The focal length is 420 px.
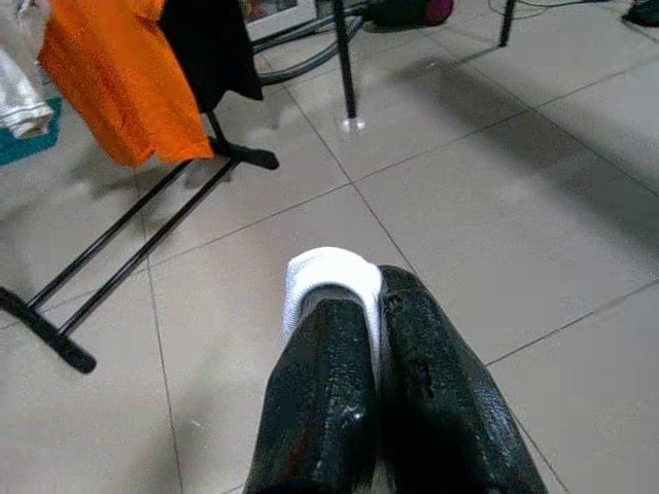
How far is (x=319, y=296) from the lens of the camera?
78 millimetres

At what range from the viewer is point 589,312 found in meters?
0.791

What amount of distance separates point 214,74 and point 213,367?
656mm

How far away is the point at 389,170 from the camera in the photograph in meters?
1.071

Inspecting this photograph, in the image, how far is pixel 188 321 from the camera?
0.882 metres

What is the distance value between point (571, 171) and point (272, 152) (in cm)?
74.6

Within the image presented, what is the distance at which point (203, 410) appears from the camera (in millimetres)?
773

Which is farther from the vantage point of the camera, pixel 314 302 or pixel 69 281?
pixel 69 281

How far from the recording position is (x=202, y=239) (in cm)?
101.0

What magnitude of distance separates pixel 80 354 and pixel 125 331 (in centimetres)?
9.1

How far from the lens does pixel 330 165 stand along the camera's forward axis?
3.671 feet

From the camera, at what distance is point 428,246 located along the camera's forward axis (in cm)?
91.2

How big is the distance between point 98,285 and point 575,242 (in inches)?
42.03

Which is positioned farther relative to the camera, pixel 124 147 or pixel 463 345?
pixel 124 147

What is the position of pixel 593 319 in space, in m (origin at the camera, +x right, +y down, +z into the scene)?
(0.497, 0.145, 0.783)

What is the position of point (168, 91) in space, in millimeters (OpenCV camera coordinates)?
(-327, -307, 839)

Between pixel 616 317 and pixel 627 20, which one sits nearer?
pixel 616 317

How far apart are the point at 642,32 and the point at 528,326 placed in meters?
1.077

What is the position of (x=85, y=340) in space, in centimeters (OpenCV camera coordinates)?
(-52.6, 21.0, 89.4)

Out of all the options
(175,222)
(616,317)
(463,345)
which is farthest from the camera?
(175,222)

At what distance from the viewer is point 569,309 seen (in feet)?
2.624

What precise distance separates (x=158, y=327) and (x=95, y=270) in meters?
0.261

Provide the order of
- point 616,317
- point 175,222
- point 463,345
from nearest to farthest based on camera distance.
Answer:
point 463,345 < point 616,317 < point 175,222
